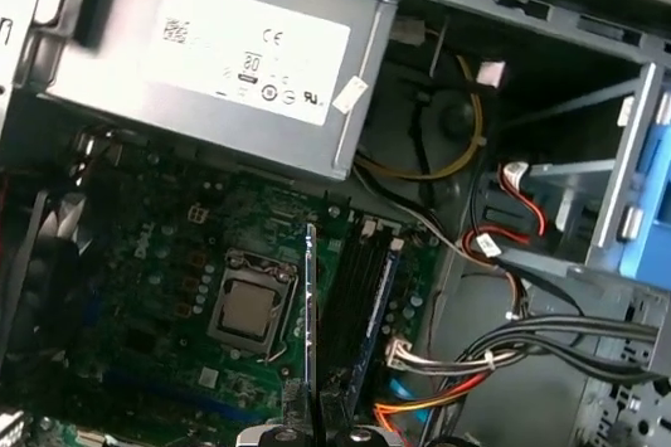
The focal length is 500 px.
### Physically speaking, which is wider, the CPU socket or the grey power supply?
the grey power supply

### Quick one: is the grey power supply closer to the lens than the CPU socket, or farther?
closer

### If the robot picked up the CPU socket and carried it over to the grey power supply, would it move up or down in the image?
up

